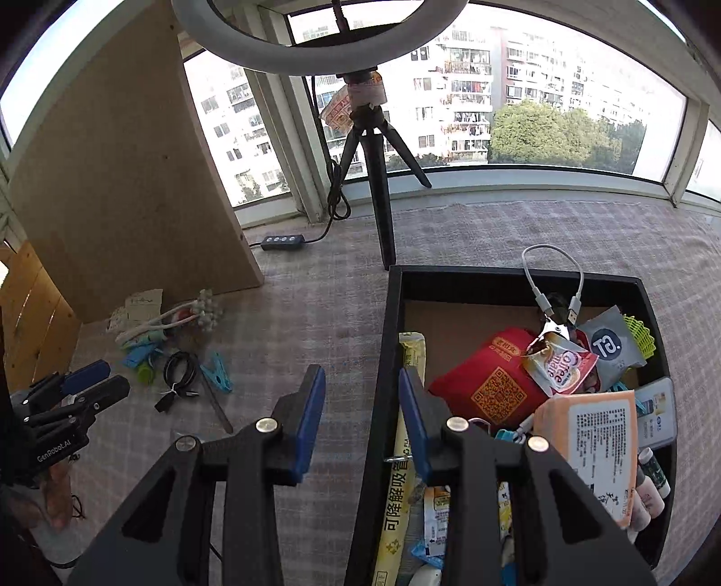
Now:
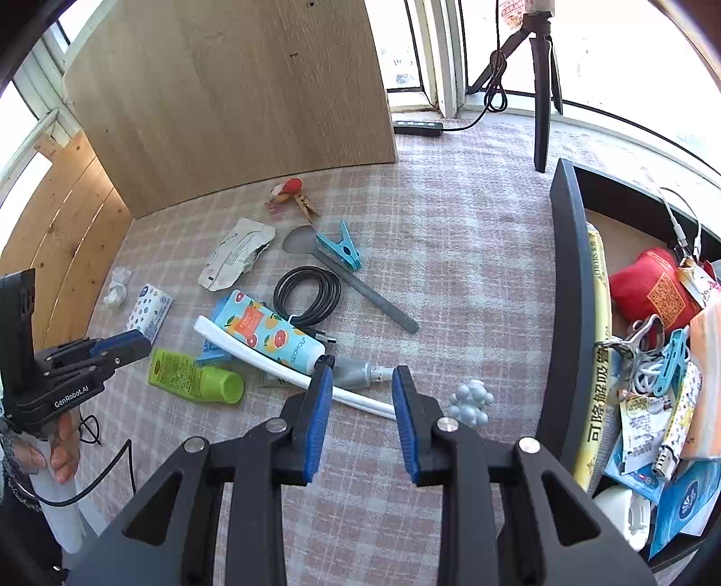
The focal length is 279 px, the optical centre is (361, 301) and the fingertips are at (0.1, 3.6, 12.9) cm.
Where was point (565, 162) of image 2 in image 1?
[395, 268]
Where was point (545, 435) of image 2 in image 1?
[362, 516]
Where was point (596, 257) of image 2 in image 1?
[414, 367]
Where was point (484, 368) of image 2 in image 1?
[315, 468]
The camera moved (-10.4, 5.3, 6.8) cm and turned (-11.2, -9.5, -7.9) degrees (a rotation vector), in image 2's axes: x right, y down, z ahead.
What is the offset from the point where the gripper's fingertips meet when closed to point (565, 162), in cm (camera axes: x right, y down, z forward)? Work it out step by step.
Match in image 1: (395, 268)
Lens distortion: too large to triangulate
Estimated depth ≈ 17.7 cm
Right of the camera ≈ 18.6 cm
Down from the camera ≈ -12.6 cm
From the fingertips = (right, down, depth) - fingertips = (18.6, -12.6, 17.7) - (0.1, 3.6, 12.9) = (18.5, -16.2, 4.8) cm
Between the fingers? no
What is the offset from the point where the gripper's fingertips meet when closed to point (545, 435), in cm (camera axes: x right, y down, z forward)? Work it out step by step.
Match in image 1: (362, 516)
Lens distortion: too large to triangulate
Estimated depth ≈ 12.6 cm
Right of the camera ≈ 11.2 cm
Down from the camera ≈ 8.1 cm
From the fingertips = (right, down, depth) - fingertips = (11.2, 8.1, 12.6) - (0.1, 3.6, 12.9) = (11.1, 4.5, -0.3) cm
Between the fingers? no
